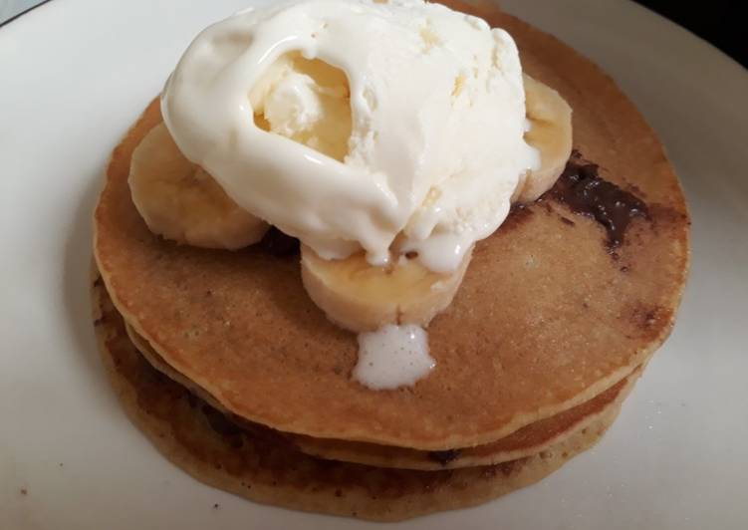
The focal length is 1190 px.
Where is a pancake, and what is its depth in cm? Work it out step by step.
Position in the image: (292, 466)
Edge pixels: (121, 398), (547, 474)
Span in the image = √((547 - 121)² + (474 - 398)²) = 433 px
True span ≈ 8.5 cm
Distance from the camera = focal length · true span / span in the image = 1190 · 8.5 / 433 = 23.4 cm
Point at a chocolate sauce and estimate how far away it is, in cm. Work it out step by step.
Position in the image: (597, 198)
Edge pixels: (561, 173), (630, 221)
Span in the image = √((630 - 561)² + (221 - 173)²) = 84 px
True span ≈ 1.8 cm
Distance from the camera = focal length · true span / span in the image = 1190 · 1.8 / 84 = 25.5 cm
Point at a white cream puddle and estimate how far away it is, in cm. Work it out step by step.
Position in the image: (392, 357)
Edge pixels: (354, 370), (427, 345)
Span in the image = √((427 - 354)² + (370 - 345)²) = 77 px
True span ≈ 1.4 cm
Distance from the camera = focal length · true span / span in the image = 1190 · 1.4 / 77 = 21.6 cm
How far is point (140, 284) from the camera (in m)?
0.232
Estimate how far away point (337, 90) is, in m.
0.219
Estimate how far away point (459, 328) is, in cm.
22.6
